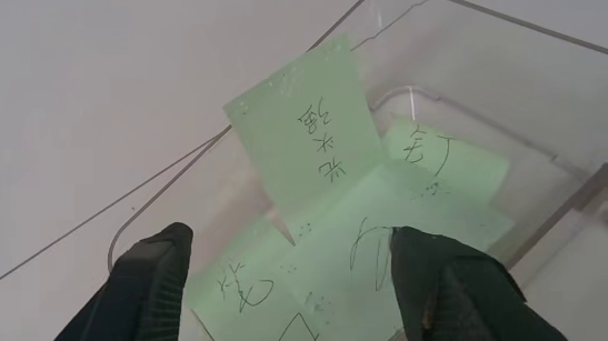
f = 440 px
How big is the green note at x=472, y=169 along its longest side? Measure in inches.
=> 2.1 inches.
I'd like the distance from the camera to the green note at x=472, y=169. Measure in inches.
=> 7.1 inches.
